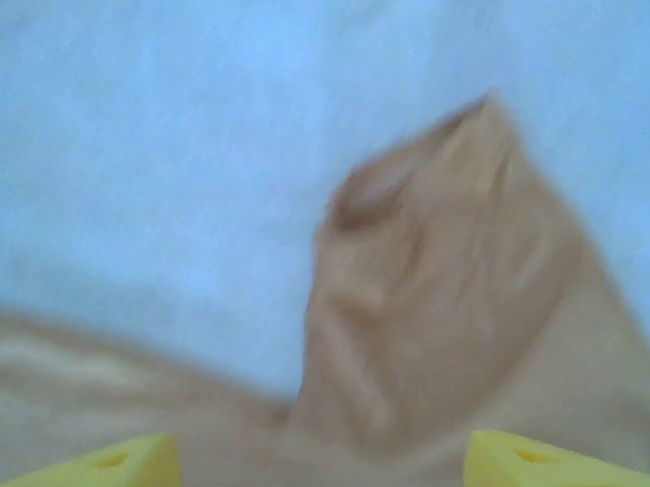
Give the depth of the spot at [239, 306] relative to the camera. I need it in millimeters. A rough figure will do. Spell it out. Two hundred forty-five millimetres.
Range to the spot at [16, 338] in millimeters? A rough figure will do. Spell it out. Two hundred sixty-eight millimetres.
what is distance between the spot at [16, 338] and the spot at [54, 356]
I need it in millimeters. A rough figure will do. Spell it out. Twenty-eight millimetres.
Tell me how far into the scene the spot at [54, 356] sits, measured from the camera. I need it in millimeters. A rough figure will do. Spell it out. Two hundred sixty-one millimetres.
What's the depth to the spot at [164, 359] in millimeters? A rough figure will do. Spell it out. Two hundred forty-seven millimetres.
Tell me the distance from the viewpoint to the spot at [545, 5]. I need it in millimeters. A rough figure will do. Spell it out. Two hundred forty-four millimetres.
